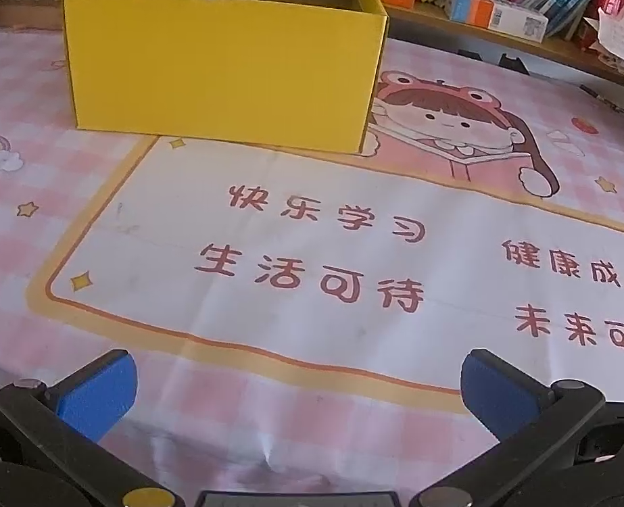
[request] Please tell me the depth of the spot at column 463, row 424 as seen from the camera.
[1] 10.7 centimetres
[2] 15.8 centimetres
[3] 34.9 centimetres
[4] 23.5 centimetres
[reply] 4
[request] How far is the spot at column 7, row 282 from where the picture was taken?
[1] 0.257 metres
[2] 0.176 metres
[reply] 1
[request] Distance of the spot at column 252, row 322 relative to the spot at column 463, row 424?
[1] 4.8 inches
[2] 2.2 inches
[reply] 1
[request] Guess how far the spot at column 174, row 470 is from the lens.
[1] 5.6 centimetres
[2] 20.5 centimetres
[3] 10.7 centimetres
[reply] 2
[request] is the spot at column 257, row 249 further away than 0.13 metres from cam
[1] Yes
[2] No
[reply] 1
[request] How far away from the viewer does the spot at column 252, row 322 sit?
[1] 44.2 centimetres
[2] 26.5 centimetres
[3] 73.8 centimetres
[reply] 2
